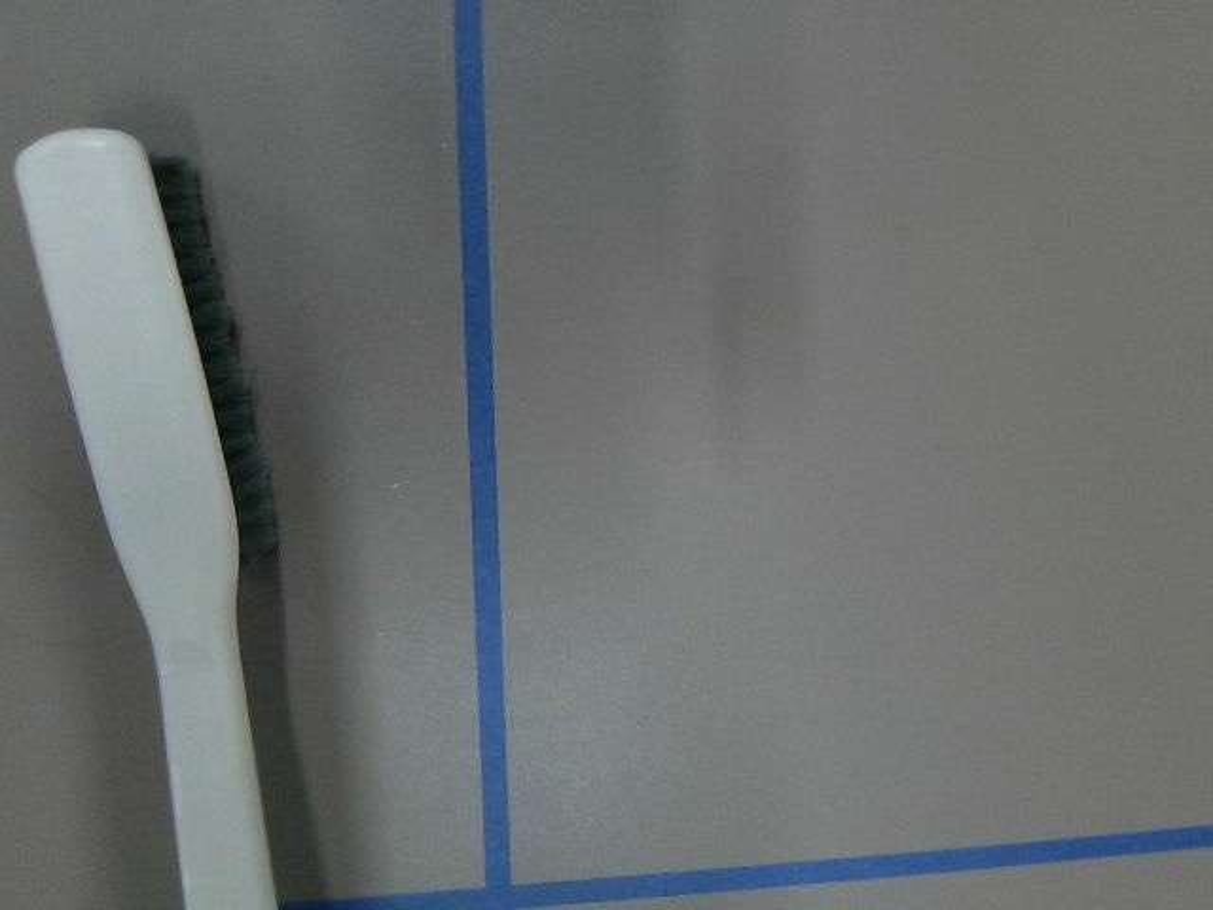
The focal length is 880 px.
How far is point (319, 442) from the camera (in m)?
0.320
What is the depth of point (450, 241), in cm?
31.8
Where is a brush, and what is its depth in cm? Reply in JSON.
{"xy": [141, 317], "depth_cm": 26.8}
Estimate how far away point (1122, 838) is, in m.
0.366
